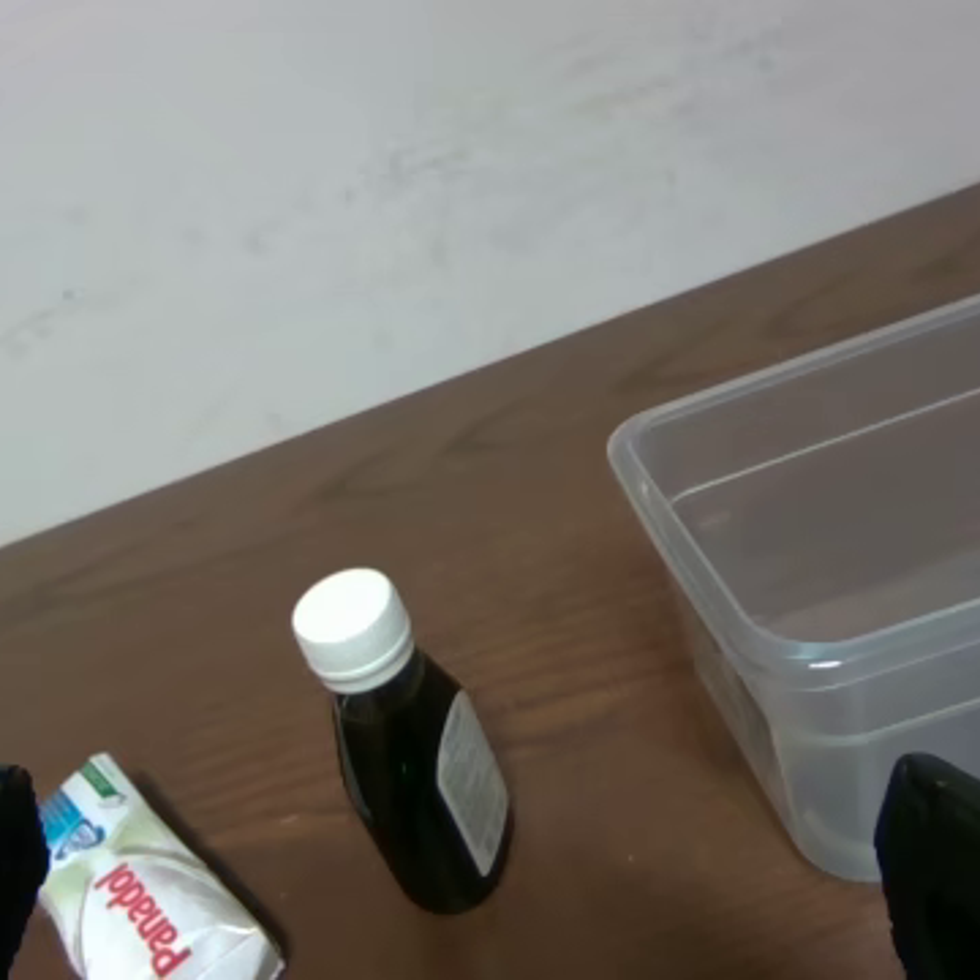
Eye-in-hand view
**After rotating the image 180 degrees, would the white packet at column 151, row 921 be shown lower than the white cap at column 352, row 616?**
No

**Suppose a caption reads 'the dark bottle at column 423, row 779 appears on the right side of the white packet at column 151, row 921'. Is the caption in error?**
No

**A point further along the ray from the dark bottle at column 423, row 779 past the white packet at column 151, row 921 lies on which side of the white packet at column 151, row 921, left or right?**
Left

